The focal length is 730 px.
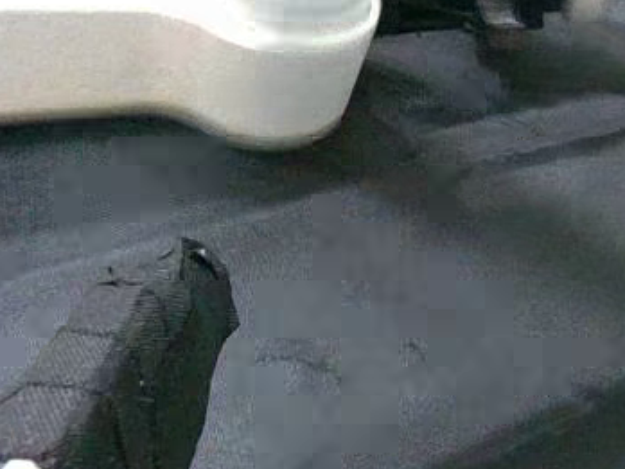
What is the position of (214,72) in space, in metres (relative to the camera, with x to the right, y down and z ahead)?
(-0.030, -0.050, 0.227)

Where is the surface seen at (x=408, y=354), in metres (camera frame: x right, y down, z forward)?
(0.027, 0.034, 0.205)

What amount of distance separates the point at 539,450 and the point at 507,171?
0.10 metres

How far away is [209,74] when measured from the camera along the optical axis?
228 millimetres

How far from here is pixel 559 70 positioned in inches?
12.08

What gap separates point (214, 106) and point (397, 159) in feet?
0.21

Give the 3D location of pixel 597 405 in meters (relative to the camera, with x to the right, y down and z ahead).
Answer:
(0.083, 0.050, 0.207)

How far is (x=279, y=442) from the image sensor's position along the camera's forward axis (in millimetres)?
182

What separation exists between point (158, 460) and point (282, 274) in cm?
12.7

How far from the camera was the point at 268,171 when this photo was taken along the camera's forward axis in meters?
0.24

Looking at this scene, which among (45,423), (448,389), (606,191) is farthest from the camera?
(606,191)

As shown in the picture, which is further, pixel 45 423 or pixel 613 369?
pixel 613 369

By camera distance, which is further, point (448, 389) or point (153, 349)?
point (448, 389)

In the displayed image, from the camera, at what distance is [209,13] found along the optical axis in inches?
8.41

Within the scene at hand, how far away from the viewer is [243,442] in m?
0.18

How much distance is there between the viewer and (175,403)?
0.09 meters

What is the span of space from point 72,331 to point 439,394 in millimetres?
135

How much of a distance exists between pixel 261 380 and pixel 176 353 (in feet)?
0.34

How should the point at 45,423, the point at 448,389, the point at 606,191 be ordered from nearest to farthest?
the point at 45,423 → the point at 448,389 → the point at 606,191

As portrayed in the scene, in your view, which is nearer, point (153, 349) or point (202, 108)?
point (153, 349)

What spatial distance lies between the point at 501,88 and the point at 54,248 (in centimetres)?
17.9

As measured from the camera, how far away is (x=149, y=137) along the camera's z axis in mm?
238

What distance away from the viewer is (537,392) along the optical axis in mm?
204
